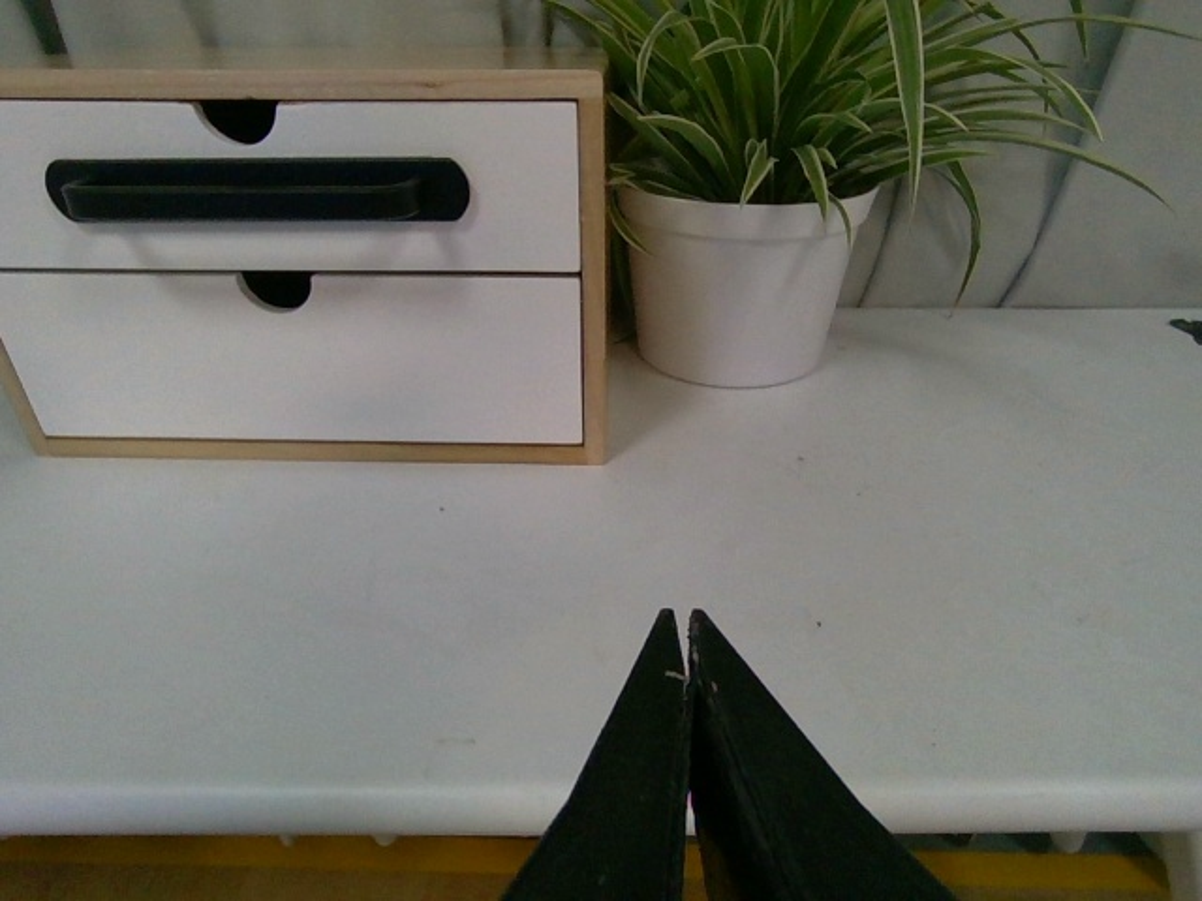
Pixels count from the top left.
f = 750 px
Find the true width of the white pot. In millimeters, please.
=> 140 mm
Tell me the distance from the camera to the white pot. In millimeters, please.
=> 478 mm
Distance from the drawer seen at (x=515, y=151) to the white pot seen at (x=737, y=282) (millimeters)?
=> 183 mm
